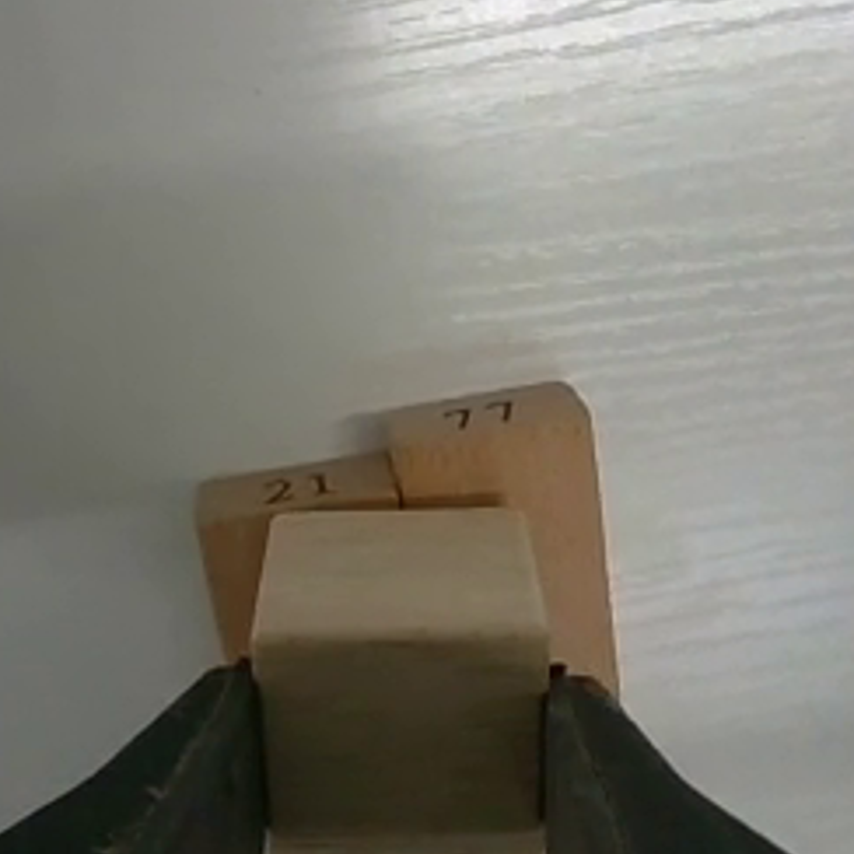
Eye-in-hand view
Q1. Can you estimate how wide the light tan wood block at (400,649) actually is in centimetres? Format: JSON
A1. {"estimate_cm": 2.9}

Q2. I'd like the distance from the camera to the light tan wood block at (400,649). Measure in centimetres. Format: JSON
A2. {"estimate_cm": 13.6}

